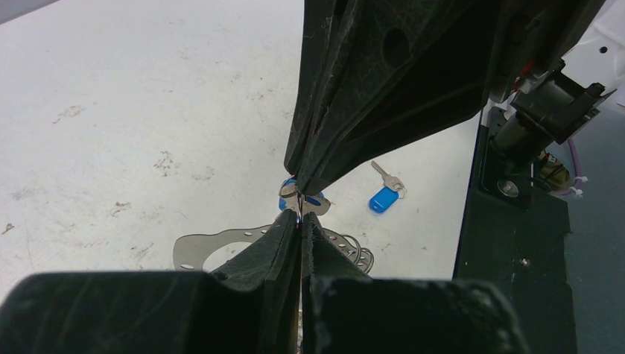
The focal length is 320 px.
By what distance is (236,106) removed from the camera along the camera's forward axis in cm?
45.0

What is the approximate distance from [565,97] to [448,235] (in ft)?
0.683

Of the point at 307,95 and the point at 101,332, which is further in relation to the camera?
the point at 307,95

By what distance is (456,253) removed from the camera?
1.228ft

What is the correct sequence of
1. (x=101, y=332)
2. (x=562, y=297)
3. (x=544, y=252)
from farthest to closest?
1. (x=544, y=252)
2. (x=562, y=297)
3. (x=101, y=332)

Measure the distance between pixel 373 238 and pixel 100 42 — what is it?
48.7 cm

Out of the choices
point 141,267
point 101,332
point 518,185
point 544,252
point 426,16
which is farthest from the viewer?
point 518,185

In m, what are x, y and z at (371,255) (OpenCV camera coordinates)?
(0.064, 0.086, 0.353)

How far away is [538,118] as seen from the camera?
395mm

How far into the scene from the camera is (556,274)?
1.240 ft

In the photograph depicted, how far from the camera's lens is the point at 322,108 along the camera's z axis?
0.107 meters

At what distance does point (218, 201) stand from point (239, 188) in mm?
29

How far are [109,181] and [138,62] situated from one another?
0.213 meters

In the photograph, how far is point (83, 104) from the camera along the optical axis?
1.329 ft

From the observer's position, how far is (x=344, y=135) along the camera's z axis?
106 millimetres

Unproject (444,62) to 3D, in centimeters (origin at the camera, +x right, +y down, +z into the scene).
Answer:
(4.2, -3.6, 10.3)

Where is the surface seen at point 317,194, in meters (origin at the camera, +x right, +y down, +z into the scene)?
(0.002, 0.008, 0.149)

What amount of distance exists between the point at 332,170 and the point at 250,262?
5.4 cm

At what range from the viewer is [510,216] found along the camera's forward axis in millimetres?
419

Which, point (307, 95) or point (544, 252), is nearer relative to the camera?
point (307, 95)

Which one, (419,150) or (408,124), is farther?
(419,150)

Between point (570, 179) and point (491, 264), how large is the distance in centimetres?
23.4

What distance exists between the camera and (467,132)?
0.508 metres
